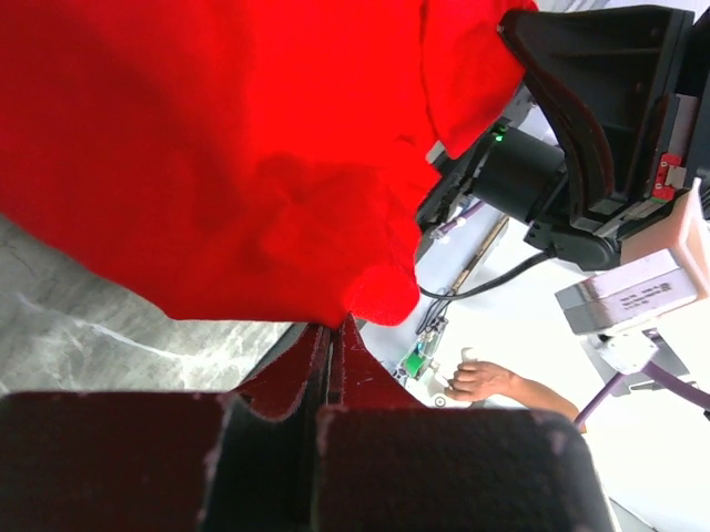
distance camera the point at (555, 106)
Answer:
228mm
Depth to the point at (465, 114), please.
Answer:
228mm
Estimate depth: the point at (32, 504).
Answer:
29mm
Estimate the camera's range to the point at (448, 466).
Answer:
30mm
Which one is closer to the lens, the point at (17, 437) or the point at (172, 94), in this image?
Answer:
the point at (17, 437)
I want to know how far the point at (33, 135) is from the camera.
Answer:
86mm
